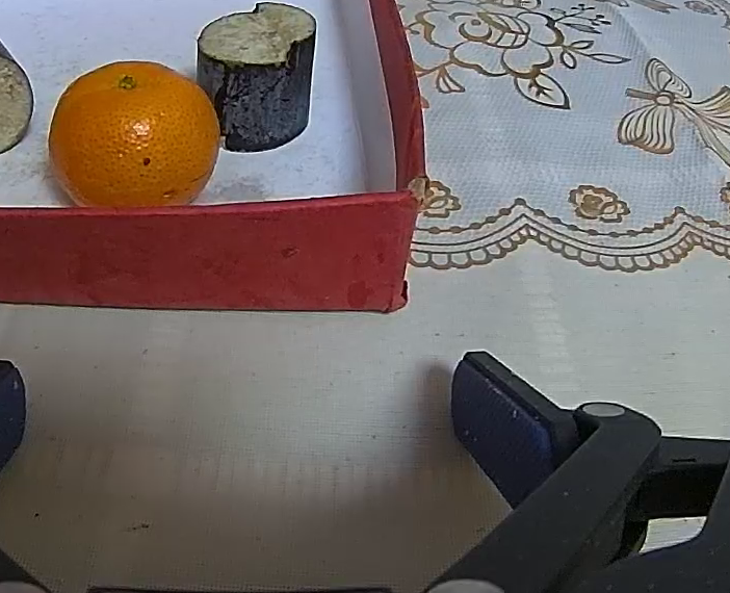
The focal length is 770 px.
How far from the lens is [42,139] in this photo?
0.719 feet

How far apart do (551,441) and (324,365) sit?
74 millimetres

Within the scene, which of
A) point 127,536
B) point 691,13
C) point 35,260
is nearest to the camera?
point 127,536

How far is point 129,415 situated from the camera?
0.155 metres

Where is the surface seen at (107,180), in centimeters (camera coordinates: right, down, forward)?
(-6.1, -2.7, 17.6)

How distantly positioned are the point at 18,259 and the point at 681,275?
168mm

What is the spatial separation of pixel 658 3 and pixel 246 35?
0.230 m

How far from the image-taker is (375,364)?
0.566 feet

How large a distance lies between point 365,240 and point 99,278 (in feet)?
0.193

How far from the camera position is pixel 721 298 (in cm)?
19.6

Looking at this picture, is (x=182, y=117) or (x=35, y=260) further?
(x=182, y=117)

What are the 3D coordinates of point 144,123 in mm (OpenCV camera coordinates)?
(-52, -41, 176)

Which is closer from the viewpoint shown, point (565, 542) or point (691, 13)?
point (565, 542)

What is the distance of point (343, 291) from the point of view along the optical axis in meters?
0.176

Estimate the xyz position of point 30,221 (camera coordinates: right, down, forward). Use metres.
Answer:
(-0.067, -0.014, 0.146)

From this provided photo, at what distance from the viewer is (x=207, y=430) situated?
15.5 cm

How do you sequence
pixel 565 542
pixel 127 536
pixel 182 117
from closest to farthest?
pixel 565 542
pixel 127 536
pixel 182 117

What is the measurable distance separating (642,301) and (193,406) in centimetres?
11.5

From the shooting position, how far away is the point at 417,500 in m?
0.149

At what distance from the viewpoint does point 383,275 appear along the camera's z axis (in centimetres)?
17.3

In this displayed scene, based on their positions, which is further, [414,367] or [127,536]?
[414,367]

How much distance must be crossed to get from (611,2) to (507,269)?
7.63 inches

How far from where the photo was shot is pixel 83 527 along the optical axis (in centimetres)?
13.4
